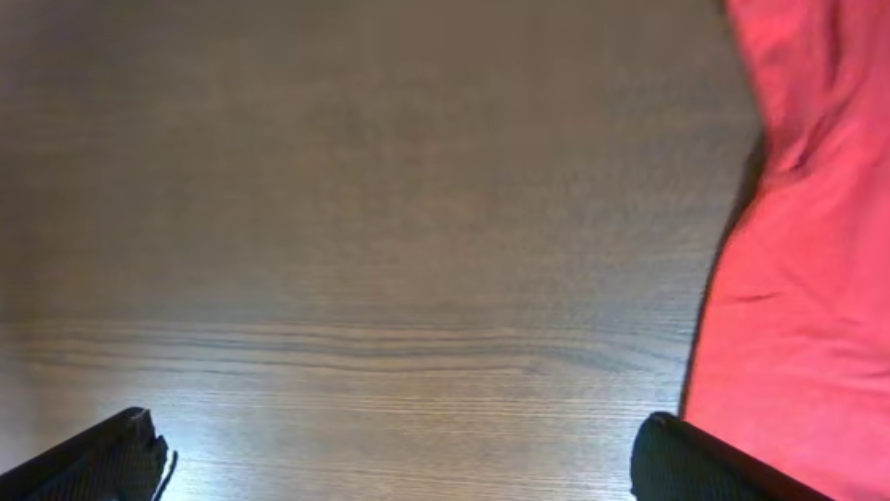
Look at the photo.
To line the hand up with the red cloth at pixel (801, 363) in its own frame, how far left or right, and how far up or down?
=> Move 21.3cm to the right and 9.6cm down.
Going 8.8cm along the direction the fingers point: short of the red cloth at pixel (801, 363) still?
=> yep
